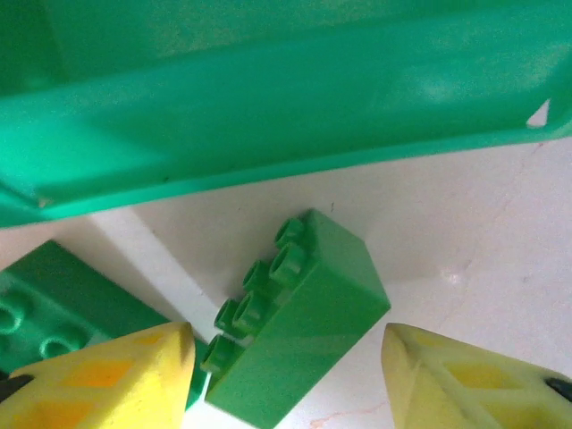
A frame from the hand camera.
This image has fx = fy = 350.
Input: If a zoomed-in crop is centered on the bright green brick at (x=304, y=296) and I want it on the dark green brick at (x=45, y=308) instead, which way do I slide the crop, left or right?
Output: left
Input: If the dark green brick at (x=45, y=308) is pushed straight away from the bright green brick at (x=304, y=296), which way does the dark green brick at (x=45, y=308) slide in the image, left or right?
Output: left
